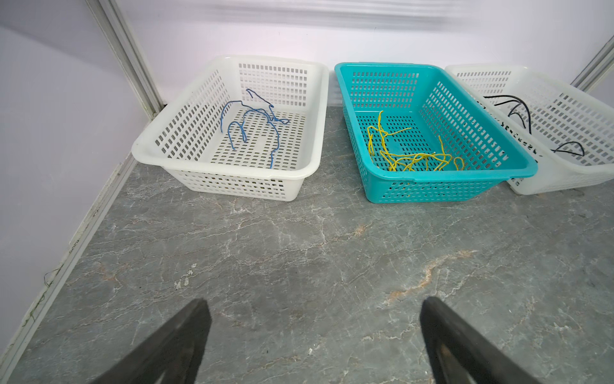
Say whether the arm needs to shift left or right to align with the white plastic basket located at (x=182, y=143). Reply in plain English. From the hand's current position, the white plastic basket located at (x=182, y=143) is to the left.
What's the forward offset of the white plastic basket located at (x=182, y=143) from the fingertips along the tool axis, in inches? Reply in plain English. The white plastic basket located at (x=182, y=143) lies ahead of the gripper tips, along the gripper axis, by 12.4 inches.
